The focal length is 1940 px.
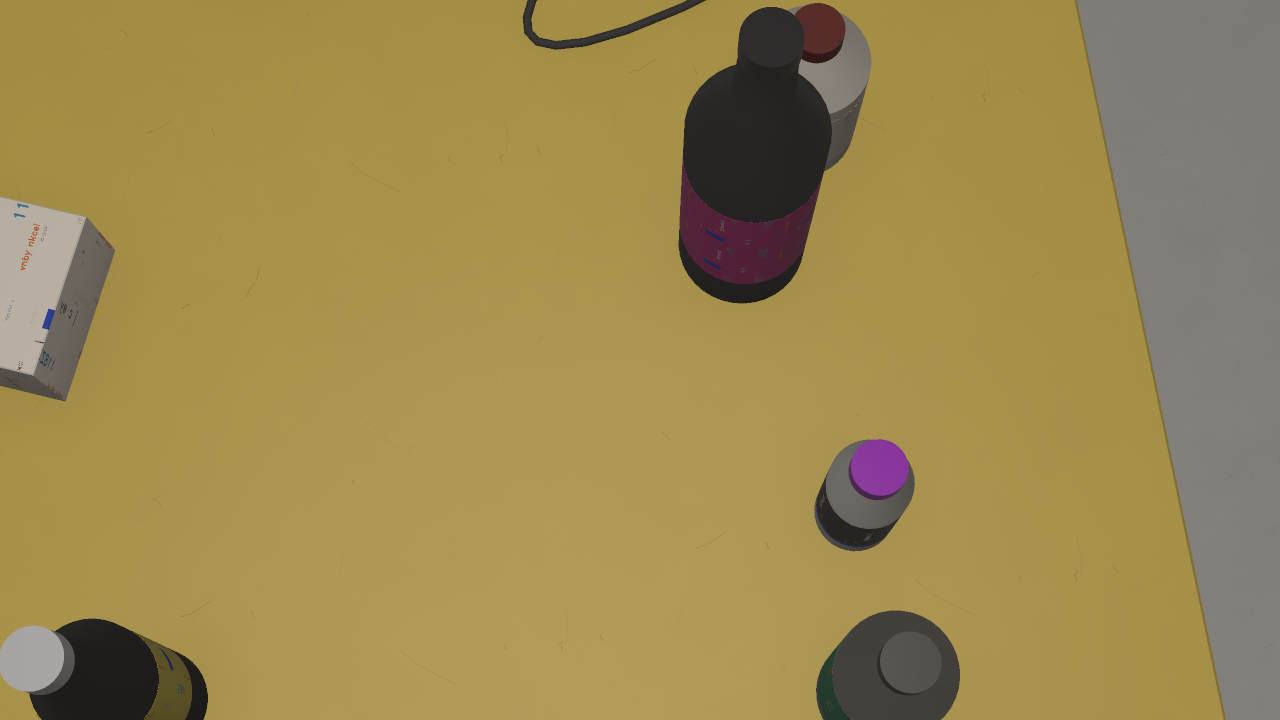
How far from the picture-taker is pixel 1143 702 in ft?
3.631

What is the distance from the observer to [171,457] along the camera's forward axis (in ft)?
3.758

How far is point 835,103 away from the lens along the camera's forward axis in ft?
3.576

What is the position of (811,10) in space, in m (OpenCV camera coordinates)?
(0.094, -0.191, 1.062)

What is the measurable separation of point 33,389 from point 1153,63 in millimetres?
1321

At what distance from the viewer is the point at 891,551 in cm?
112.9

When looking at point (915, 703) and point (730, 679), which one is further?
point (730, 679)

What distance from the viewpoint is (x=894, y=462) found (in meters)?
1.012

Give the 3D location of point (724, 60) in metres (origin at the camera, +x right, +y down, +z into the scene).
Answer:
(0.053, -0.186, 1.208)

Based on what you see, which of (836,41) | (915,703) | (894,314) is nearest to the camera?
(915,703)

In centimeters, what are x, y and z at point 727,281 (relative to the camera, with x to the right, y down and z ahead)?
(5.1, -4.6, 112.9)

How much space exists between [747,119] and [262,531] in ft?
1.299

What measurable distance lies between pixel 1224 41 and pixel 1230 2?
4.6cm

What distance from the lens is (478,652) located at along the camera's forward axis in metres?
1.115

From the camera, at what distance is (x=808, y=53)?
1.058 m

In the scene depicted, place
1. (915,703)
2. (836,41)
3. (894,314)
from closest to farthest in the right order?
(915,703) → (836,41) → (894,314)

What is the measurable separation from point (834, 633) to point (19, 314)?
0.498 metres

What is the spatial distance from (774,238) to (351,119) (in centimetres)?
30.1

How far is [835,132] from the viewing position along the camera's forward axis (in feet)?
3.700

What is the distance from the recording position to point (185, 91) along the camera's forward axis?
120.4 cm

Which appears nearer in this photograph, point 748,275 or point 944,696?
point 944,696

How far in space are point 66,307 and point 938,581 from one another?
20.76 inches

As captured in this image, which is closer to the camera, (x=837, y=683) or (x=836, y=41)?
(x=837, y=683)
